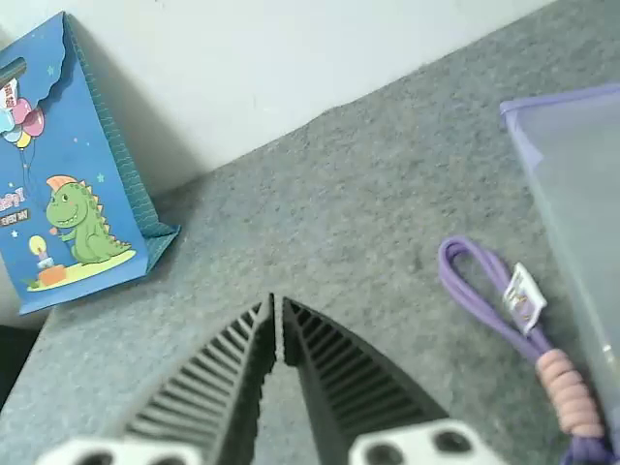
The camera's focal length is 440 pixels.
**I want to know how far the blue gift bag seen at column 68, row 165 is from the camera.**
466 millimetres

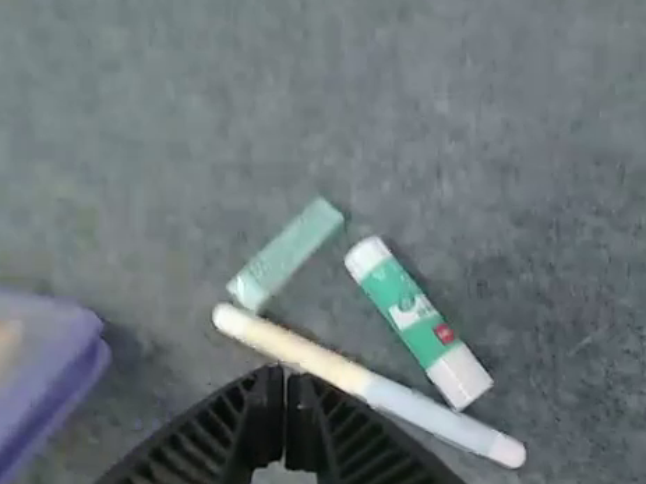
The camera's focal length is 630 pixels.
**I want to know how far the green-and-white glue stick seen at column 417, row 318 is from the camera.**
270 millimetres

